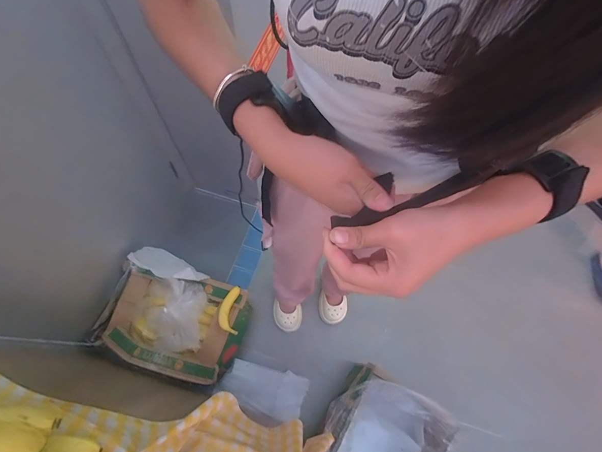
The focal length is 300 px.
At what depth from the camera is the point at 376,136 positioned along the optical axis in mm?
291

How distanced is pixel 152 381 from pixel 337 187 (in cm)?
96.9

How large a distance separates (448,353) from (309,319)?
69.2cm

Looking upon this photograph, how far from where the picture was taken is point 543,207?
0.811ft

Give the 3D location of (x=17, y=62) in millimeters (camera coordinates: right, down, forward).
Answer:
(-689, -397, 720)

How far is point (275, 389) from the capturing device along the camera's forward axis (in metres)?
1.12

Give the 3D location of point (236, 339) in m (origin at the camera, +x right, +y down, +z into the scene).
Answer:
(-0.237, 0.412, 1.084)

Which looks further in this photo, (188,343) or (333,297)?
(333,297)

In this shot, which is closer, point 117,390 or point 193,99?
point 117,390

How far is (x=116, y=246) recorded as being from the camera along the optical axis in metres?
1.15

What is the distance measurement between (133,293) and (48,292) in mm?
238

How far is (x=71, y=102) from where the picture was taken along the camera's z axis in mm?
871

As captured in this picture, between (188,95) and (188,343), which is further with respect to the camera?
(188,95)

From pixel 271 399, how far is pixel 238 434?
1.504 ft

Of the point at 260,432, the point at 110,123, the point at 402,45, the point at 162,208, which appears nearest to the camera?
the point at 402,45

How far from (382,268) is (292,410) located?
1040 mm

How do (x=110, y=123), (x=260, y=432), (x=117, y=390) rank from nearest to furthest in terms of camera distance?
(x=260, y=432) → (x=117, y=390) → (x=110, y=123)

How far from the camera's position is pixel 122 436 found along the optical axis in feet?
1.47

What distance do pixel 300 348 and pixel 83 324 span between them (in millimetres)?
795

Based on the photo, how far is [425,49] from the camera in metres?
0.17

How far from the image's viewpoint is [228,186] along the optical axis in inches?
61.30

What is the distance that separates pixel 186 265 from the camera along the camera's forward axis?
1.05 meters

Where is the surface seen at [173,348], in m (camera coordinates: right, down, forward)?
(-0.439, 0.423, 1.022)
